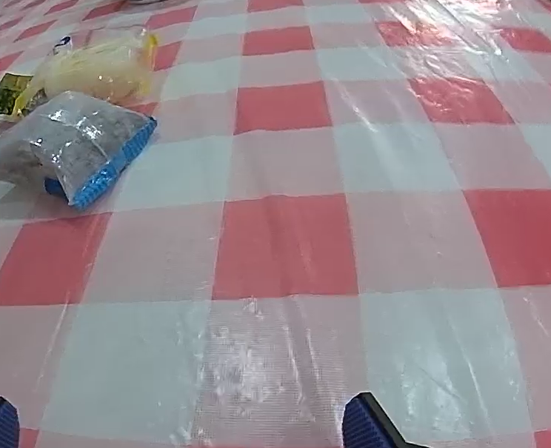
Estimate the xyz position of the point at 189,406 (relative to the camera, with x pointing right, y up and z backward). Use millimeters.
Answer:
(-27, -59, -138)

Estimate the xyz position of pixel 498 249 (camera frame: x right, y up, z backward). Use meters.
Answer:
(0.094, -0.008, -0.175)

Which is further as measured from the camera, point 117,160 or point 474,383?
point 117,160

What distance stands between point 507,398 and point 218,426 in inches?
3.78

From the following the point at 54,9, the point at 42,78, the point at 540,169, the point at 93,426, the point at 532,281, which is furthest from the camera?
the point at 54,9

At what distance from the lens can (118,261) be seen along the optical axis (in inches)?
7.48

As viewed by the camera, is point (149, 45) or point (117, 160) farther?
point (149, 45)

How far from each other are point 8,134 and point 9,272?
81 mm

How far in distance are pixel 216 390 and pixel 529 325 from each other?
0.12 metres

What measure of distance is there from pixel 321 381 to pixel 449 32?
0.32m

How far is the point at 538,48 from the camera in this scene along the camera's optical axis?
32.1cm

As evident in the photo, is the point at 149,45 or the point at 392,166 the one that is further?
the point at 149,45

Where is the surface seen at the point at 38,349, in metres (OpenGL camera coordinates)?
(-0.093, -0.049, -0.159)

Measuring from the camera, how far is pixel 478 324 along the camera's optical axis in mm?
150

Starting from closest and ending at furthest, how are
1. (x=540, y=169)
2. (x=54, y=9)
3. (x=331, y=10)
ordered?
(x=540, y=169)
(x=331, y=10)
(x=54, y=9)

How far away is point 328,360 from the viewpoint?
5.77 inches

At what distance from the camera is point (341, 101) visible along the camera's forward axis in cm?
26.8

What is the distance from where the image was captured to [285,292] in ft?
0.56

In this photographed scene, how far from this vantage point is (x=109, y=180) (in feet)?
0.75

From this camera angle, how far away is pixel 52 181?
8.72 inches

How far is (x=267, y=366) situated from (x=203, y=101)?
7.60 inches

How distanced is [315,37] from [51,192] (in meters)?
0.24

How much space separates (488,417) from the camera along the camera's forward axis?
125mm
